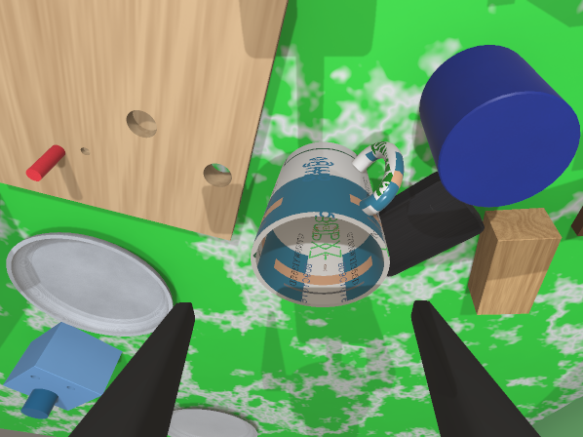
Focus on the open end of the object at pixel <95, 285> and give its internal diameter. 14cm
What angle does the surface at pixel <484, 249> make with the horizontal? 90°
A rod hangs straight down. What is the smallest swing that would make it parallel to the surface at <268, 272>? 4°
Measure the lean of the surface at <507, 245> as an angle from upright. 88°
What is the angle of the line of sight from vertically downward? 41°
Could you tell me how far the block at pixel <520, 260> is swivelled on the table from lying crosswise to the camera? 81°
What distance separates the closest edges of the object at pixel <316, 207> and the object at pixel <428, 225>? 1cm
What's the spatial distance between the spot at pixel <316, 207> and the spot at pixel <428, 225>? 14cm
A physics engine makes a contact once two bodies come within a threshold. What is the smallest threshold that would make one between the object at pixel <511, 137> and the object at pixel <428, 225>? 2cm
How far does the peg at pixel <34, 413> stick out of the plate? 2cm
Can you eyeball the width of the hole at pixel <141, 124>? 2cm
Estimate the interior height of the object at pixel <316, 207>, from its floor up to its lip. 8cm
